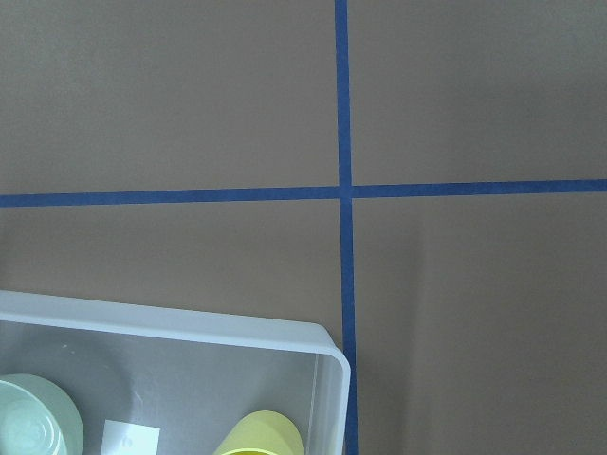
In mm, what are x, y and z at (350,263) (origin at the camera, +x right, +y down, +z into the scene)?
(37, 26, 348)

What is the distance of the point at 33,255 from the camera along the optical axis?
35.5 centimetres

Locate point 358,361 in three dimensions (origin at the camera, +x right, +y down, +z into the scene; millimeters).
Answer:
(43, 104, 348)

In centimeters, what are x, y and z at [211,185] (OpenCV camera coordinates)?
(-7.4, -3.6, 35.0)

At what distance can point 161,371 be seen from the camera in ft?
1.151

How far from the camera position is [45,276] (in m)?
0.355

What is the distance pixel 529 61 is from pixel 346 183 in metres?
0.171

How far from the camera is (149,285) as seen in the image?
0.352 m

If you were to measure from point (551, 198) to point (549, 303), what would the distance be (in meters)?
0.082

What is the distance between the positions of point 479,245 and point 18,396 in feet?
1.271

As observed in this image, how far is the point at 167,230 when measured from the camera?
0.351 m

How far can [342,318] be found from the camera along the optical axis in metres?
0.348

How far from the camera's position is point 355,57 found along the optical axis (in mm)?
347

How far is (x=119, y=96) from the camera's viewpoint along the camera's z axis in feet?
1.154

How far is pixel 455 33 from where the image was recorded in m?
0.344

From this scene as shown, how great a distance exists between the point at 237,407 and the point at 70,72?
0.299 meters

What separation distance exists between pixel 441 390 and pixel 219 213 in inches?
8.79

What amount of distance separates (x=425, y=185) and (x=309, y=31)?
0.151 metres
